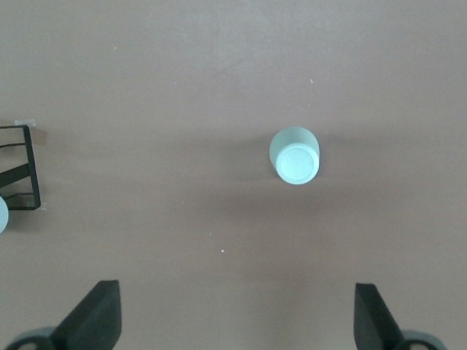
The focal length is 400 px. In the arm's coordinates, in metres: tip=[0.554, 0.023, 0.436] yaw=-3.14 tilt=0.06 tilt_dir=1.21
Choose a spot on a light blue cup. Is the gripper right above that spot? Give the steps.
Light blue cup: at (293, 146)
Spot straight below the gripper: (263, 138)
Gap right in the picture ≈ 0.040 m
Gap up in the picture ≈ 0.002 m
Picture right, in the arm's axes = (cos(yaw), sin(yaw)) = (cos(-3.14), sin(-3.14)) = (-1.000, -0.002)
Picture up, in the arm's axes = (-sin(yaw), cos(yaw)) = (0.002, -1.000)
Move = gap right × picture right + gap up × picture up = 0.040 × (-1.000, -0.002) + 0.002 × (0.002, -1.000) = (-0.040, -0.002) m
Target = tip + move = (0.554, 0.023) + (-0.040, -0.002) = (0.514, 0.021) m
Distance to move = √((-0.040)² + (-0.002)²) = 0.040 m
Lined up (within 0.02 m)? 0.040 ≥ 0.02, so no
